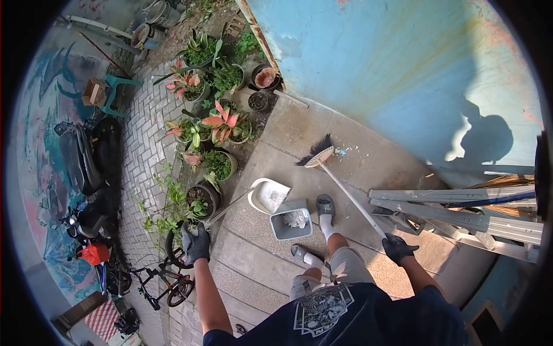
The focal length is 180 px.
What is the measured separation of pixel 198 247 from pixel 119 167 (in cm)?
228.2

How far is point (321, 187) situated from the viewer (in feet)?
3.986

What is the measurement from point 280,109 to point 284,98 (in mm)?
89

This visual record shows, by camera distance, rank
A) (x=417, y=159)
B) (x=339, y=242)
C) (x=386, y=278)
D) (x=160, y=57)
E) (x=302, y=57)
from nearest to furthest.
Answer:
(x=302, y=57) → (x=339, y=242) → (x=417, y=159) → (x=386, y=278) → (x=160, y=57)

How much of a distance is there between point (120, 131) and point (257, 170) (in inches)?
83.68

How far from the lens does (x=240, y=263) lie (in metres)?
1.435

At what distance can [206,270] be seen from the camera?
0.471 metres

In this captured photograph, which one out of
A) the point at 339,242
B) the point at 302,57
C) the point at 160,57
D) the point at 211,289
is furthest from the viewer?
the point at 160,57

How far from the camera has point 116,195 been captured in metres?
1.729

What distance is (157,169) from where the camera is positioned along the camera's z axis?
63.18 inches

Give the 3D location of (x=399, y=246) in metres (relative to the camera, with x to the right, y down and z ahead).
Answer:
(0.417, 0.243, 0.467)

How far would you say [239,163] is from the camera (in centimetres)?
144.5

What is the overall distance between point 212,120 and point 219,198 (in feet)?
2.189

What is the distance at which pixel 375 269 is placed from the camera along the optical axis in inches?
48.69

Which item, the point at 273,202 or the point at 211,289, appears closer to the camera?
the point at 211,289

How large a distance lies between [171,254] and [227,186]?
786mm

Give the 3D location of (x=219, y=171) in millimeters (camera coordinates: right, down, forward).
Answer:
(-426, -31, 1255)

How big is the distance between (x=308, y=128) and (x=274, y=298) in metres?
1.586

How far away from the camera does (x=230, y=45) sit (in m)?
1.283

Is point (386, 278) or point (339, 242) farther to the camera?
point (386, 278)

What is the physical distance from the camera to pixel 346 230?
4.028 feet

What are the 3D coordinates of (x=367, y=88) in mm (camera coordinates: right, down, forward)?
(378, -366, 617)

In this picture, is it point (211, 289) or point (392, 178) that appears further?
point (392, 178)
